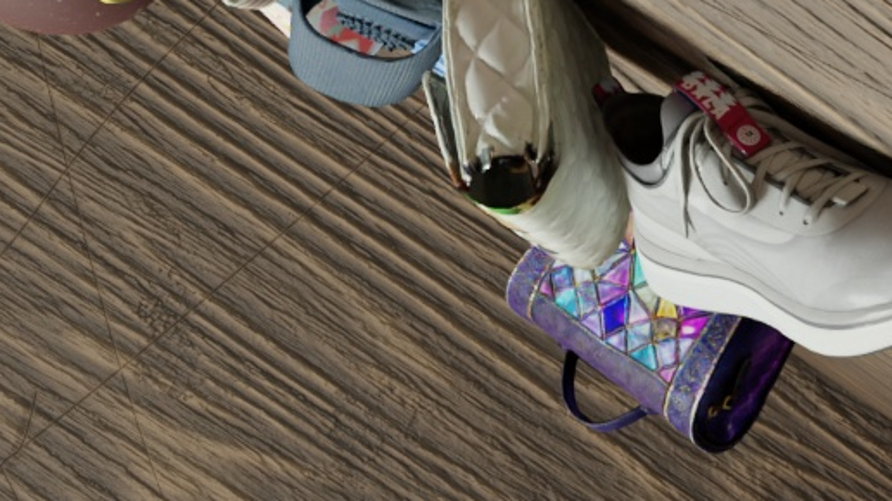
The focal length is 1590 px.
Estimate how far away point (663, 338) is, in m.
1.244
